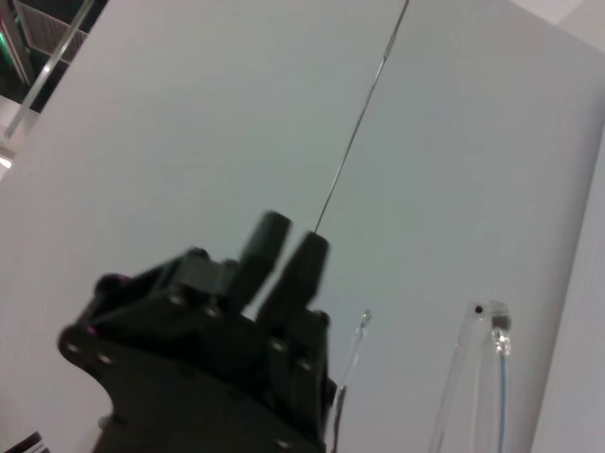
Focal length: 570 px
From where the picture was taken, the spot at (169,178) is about 705mm away.
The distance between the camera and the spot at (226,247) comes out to 693mm.
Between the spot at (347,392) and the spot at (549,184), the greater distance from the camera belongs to the spot at (549,184).
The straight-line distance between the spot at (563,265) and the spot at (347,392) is 332mm.
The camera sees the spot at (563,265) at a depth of 752mm.
